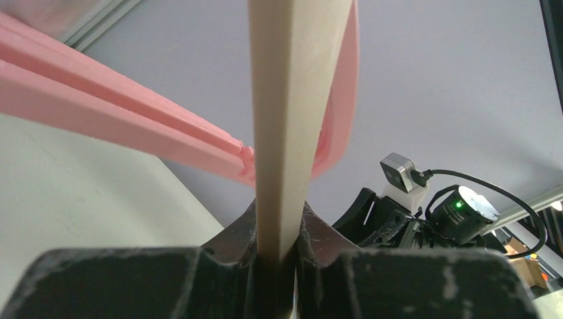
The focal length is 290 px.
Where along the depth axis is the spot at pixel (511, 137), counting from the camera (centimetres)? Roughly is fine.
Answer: From the lens, the spot at pixel (511, 137) is about 78 centimetres away.
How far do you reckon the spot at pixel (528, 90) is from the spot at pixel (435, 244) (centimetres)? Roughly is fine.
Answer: The distance of the spot at pixel (528, 90) from the spot at pixel (435, 244) is about 62 centimetres.
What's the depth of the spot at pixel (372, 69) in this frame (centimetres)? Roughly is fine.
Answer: In camera coordinates, the spot at pixel (372, 69) has a depth of 69 centimetres.
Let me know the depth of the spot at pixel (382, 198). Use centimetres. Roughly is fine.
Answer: The z-distance from the camera to the spot at pixel (382, 198) is 39 centimetres.
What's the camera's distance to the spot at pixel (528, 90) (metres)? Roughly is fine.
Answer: The spot at pixel (528, 90) has a depth from the camera of 0.72 metres.
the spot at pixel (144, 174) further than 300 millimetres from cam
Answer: yes
